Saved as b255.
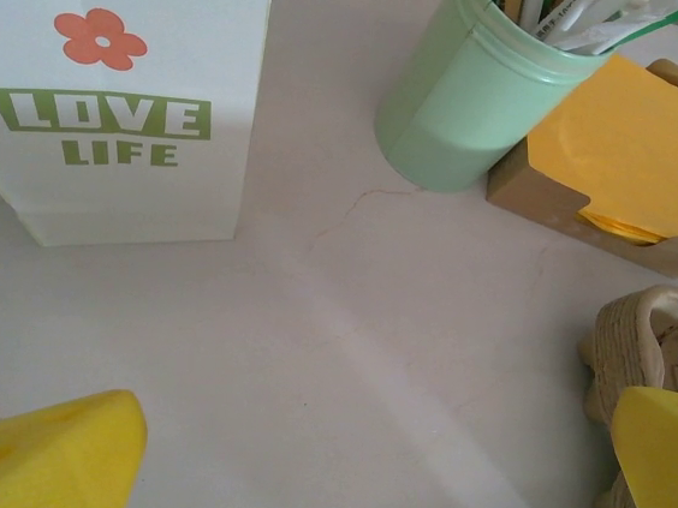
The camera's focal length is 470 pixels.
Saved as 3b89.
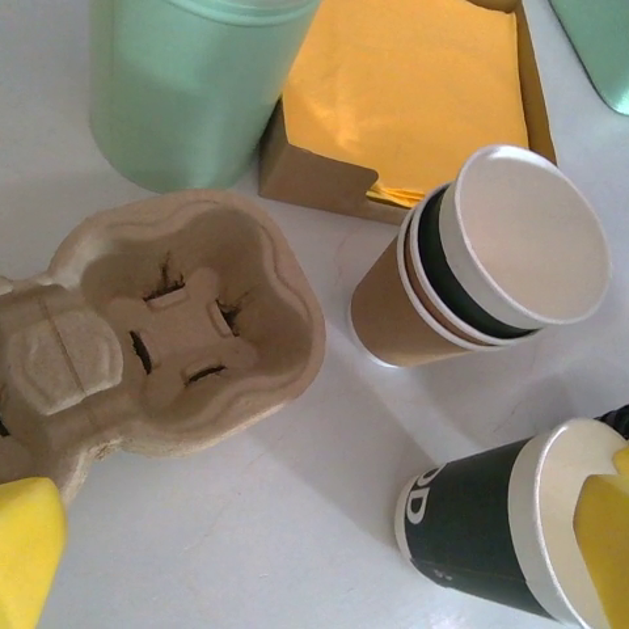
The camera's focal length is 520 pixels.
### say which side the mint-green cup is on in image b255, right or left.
right

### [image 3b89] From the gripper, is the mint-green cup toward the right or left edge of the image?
left

